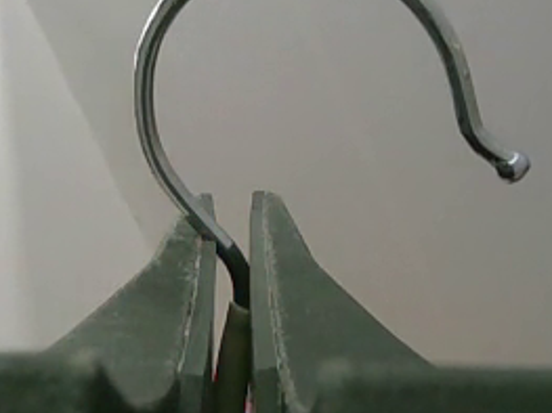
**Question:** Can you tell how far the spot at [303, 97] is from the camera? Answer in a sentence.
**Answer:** The camera's distance to the spot at [303, 97] comes out to 915 millimetres.

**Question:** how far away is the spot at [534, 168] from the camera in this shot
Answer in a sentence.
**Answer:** The spot at [534, 168] has a depth from the camera of 803 millimetres.

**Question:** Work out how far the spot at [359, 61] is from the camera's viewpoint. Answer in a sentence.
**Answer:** Seen from the camera, the spot at [359, 61] lies at a depth of 859 millimetres.

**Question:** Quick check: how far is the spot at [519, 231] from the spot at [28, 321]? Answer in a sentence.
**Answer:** The distance separating the spot at [519, 231] and the spot at [28, 321] is roughly 575 millimetres.

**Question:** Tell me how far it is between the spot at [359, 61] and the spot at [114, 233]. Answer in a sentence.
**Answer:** From the spot at [359, 61] to the spot at [114, 233] it is 440 millimetres.

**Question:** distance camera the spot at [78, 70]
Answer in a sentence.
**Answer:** The z-distance from the camera to the spot at [78, 70] is 1097 millimetres.

